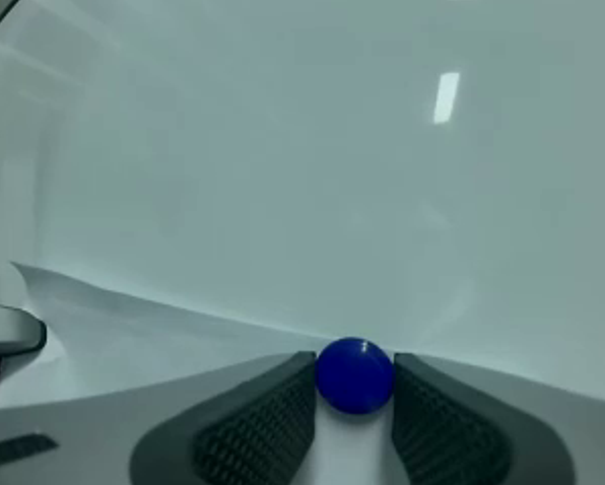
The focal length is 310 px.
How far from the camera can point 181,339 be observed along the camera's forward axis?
0.139m

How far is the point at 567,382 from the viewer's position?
81 millimetres

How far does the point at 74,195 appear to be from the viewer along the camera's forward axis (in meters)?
0.175

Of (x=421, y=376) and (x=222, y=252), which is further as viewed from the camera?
(x=222, y=252)

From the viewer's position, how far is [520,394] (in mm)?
101

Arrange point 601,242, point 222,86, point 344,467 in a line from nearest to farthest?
point 601,242 < point 344,467 < point 222,86

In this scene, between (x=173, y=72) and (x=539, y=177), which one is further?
(x=173, y=72)

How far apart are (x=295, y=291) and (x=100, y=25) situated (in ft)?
0.789

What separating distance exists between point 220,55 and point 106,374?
18.7 centimetres

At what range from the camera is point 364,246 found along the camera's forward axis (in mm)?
108

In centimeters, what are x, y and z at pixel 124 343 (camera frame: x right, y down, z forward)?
(-9.4, 5.5, 15.4)

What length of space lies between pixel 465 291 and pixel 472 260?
0.035 ft

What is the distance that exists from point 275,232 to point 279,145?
0.035 m

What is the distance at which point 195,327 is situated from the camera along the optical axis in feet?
0.445

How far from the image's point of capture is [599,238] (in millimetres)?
76

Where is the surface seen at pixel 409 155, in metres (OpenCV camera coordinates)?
(0.038, -0.031, 0.102)

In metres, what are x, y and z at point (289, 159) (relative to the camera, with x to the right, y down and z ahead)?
(-0.006, -0.033, 0.119)

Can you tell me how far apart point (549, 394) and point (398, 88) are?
5.34 inches

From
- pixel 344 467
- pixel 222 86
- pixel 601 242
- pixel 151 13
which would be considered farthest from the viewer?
pixel 151 13

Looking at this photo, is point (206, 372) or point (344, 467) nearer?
point (344, 467)

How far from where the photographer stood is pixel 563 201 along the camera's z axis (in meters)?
0.081

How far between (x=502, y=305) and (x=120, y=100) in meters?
0.217

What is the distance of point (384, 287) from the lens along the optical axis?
105 mm
